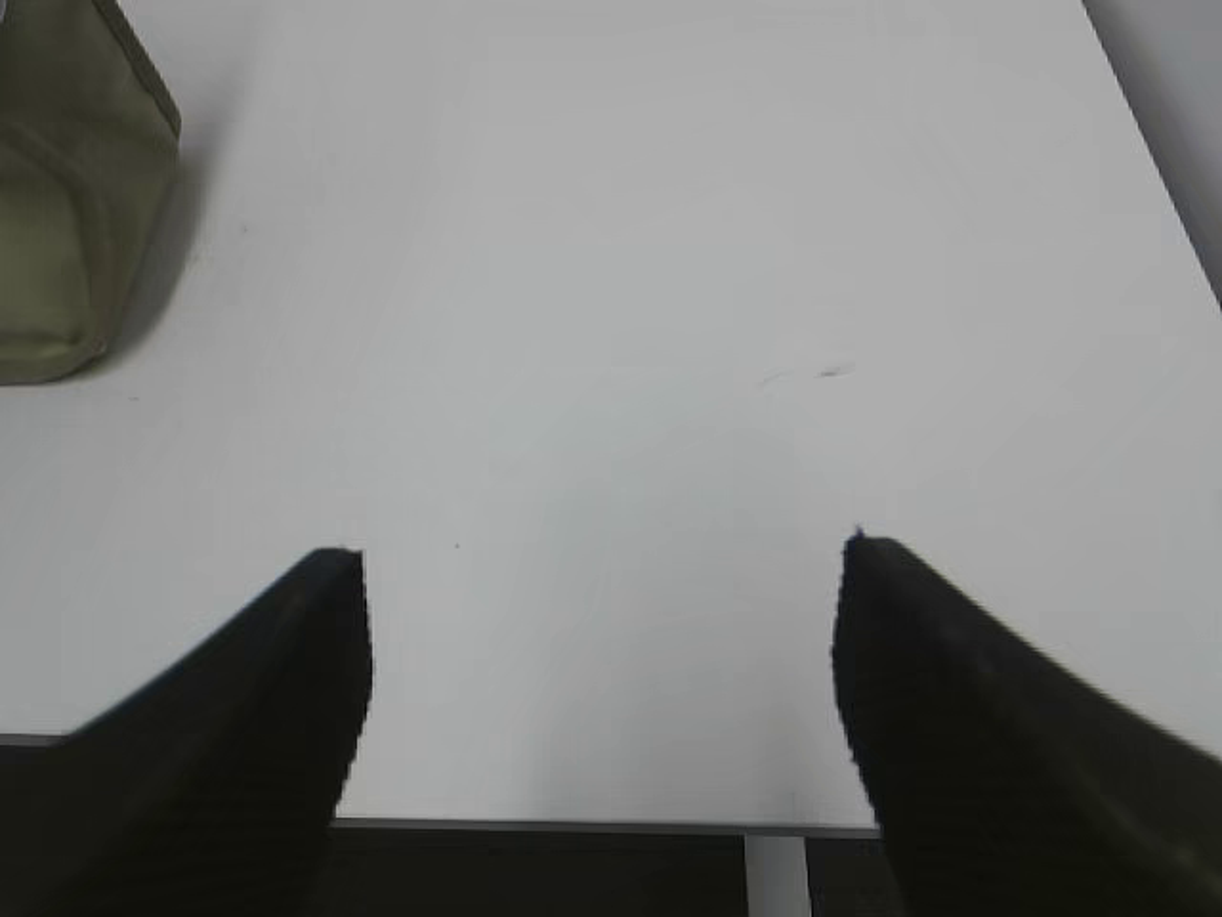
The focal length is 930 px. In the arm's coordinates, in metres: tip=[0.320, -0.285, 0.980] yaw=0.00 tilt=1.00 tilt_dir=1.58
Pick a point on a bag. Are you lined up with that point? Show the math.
Bag: at (77, 191)
Spot straight below the gripper: (613, 867)
Error right in the picture ≈ -0.198 m
Error up in the picture ≈ 0.229 m
Picture right, in the arm's axes = (cos(yaw), sin(yaw)) = (cos(0.00), sin(0.00)) = (1.000, 0.000)
Picture up, in the arm's axes = (-sin(yaw), cos(yaw)) = (0.000, 1.000)
Move = error right × picture right + error up × picture up = -0.198 × (1.000, 0.000) + 0.229 × (0.000, 1.000) = (-0.198, 0.229) m
Target = tip + move = (0.320, -0.285) + (-0.198, 0.229) = (0.122, -0.056) m
Distance to move = √((-0.198)² + 0.229²) = 0.303 m
Lined up (within 0.02 m)? 0.303 ≥ 0.02, so no
